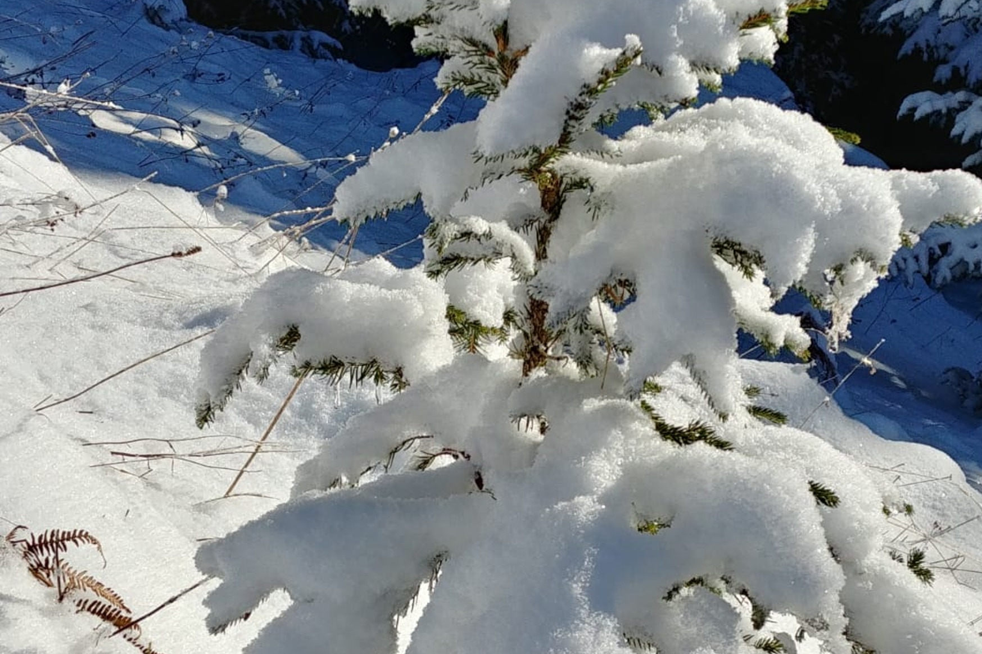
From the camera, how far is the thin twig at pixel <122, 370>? 143.5 centimeters
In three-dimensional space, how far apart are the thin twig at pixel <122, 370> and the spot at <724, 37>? 78.0 centimeters
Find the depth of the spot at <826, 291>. 92.8 centimeters
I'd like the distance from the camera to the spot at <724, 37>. 92.4 centimeters
